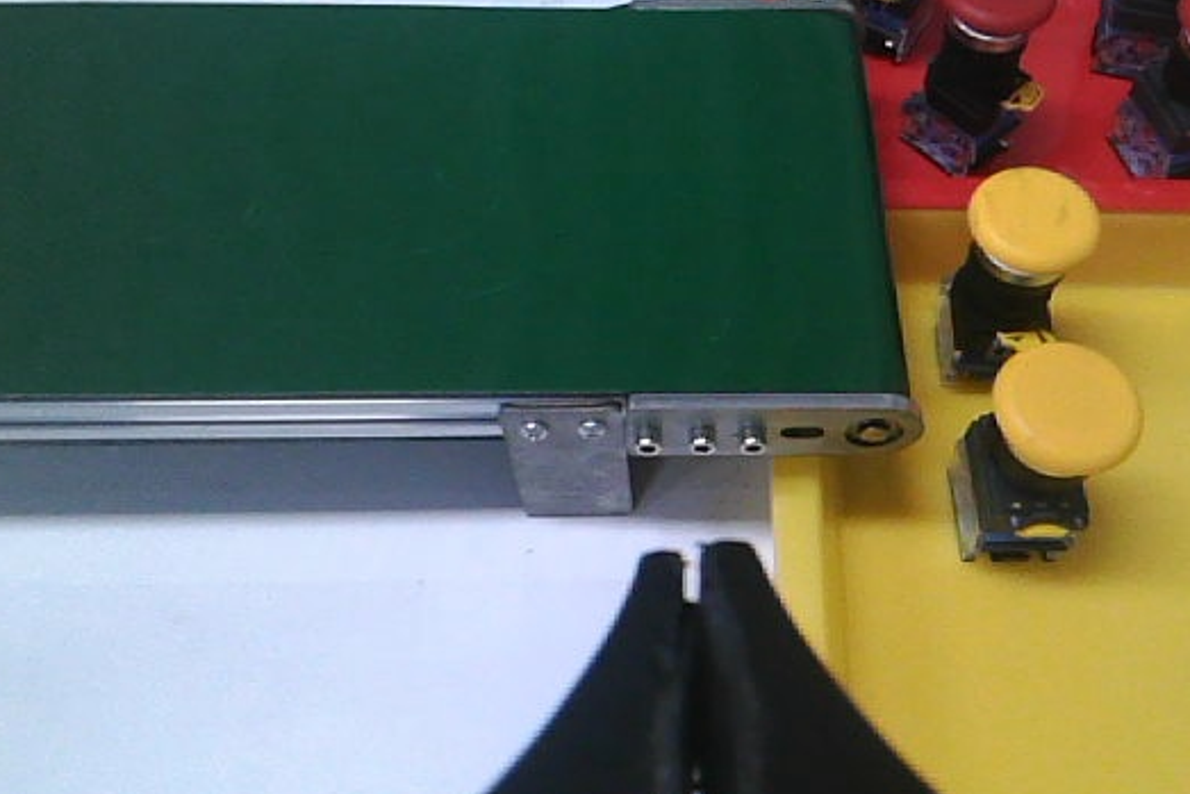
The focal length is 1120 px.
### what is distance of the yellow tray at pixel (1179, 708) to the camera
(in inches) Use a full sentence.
The z-distance from the camera to the yellow tray at pixel (1179, 708) is 12.7 inches.

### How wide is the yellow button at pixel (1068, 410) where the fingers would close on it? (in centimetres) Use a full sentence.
Side to side, the width of the yellow button at pixel (1068, 410) is about 3.6 centimetres.

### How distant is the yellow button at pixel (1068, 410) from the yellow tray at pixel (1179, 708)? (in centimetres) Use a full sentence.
Measured point to point, the yellow tray at pixel (1179, 708) and the yellow button at pixel (1068, 410) are 10.4 centimetres apart.

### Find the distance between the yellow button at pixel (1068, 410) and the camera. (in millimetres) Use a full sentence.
The camera is separated from the yellow button at pixel (1068, 410) by 287 millimetres.

